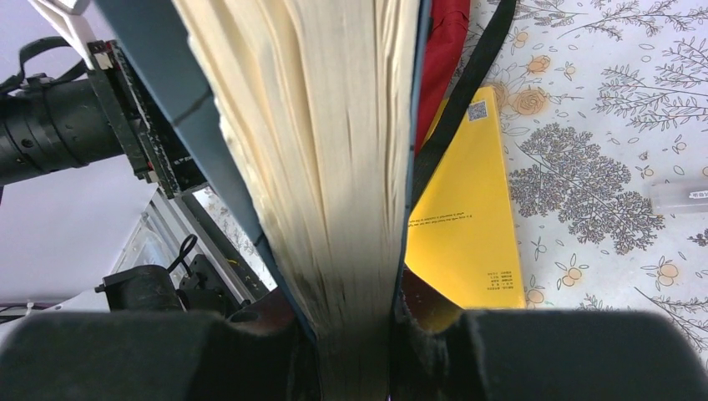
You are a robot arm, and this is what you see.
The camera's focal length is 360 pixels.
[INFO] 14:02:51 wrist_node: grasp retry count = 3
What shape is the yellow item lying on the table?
Flat and rectangular
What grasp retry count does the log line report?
The log line reports a grasp retry count of 3.
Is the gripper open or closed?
The gripper looks partly open, with its jaws held apart around an object.
Along the viewing direction, how far away is the spot at (x=467, y=91)?
36.9 centimeters
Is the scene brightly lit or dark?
Bright
